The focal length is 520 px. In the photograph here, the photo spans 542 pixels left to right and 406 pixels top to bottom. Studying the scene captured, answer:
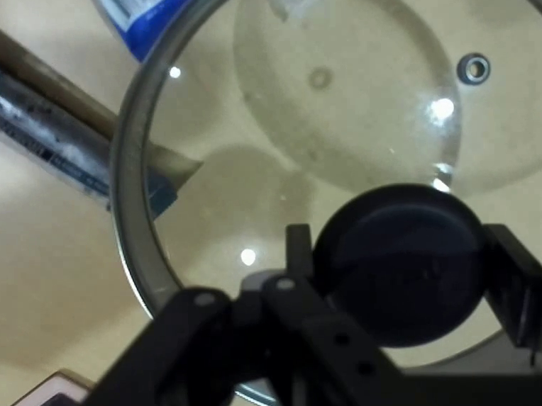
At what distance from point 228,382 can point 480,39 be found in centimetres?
23.5

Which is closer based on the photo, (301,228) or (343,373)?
(343,373)

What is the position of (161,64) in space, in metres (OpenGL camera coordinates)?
(-0.041, 0.053, -0.202)

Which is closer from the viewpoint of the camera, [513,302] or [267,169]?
[513,302]

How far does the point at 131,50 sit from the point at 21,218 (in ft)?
0.442

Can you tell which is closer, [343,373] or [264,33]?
[343,373]

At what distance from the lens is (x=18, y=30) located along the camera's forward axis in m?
0.261

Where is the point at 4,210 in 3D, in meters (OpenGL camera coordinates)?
(-0.157, -0.005, -0.318)

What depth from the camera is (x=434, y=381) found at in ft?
0.302

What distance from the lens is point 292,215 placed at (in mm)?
330

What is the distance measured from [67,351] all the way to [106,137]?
7.15 inches

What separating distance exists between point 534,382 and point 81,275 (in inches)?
12.20

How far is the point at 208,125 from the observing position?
294 millimetres

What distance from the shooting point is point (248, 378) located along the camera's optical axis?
0.392 ft

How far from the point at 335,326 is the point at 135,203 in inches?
5.76

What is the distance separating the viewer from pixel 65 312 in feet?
1.201

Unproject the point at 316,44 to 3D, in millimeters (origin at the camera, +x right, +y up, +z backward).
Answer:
(24, 83, -270)

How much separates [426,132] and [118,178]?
0.178 m

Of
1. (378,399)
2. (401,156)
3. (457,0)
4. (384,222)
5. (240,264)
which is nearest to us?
(378,399)

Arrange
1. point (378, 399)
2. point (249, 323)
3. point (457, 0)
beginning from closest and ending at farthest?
point (378, 399) < point (249, 323) < point (457, 0)

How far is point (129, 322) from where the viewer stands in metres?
0.376

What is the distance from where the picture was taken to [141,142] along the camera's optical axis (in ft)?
0.706

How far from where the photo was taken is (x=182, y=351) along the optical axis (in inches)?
3.90
